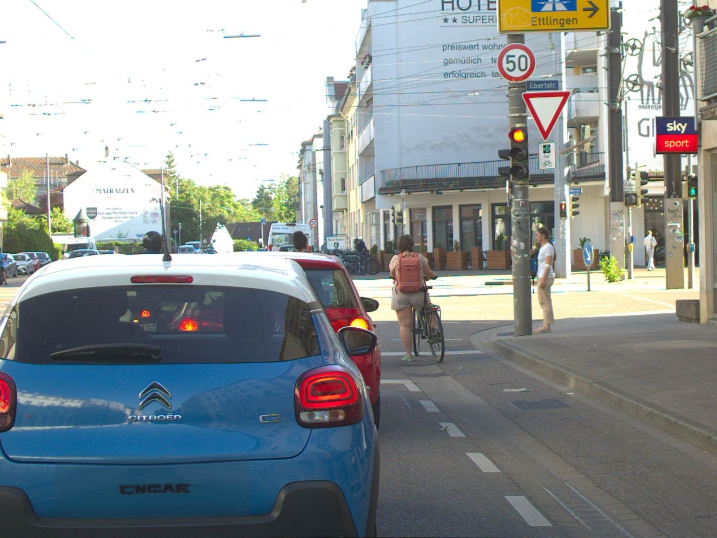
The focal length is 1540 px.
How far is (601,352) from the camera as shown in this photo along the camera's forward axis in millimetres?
18955

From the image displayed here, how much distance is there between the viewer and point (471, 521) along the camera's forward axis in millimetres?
8655

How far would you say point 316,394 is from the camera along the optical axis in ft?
19.2

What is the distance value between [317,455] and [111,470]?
0.75m

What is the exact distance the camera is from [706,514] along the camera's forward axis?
8.59 meters

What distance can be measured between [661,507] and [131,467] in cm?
425

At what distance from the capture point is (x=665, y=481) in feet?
31.9

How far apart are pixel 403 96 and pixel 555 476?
2531 inches

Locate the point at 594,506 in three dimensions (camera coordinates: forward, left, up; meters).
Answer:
(9.17, -1.41, -1.41)

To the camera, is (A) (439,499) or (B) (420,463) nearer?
(A) (439,499)

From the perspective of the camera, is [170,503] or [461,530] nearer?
[170,503]

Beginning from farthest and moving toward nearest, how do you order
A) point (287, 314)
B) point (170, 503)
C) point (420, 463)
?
1. point (420, 463)
2. point (287, 314)
3. point (170, 503)

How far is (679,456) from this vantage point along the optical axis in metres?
10.9

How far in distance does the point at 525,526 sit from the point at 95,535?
11.5ft

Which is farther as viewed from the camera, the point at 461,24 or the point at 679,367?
the point at 461,24

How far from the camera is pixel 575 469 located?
1056 centimetres

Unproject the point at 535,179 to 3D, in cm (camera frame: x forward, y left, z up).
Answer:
(6518, -751, 380)

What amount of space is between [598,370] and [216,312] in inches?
439

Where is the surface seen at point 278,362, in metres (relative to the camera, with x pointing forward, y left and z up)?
(5.65, 0.29, -0.34)

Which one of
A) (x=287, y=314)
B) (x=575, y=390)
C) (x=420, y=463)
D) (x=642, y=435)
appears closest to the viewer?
(x=287, y=314)

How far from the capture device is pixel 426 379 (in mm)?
17911

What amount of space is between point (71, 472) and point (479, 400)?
406 inches

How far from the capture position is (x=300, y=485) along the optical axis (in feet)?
18.3
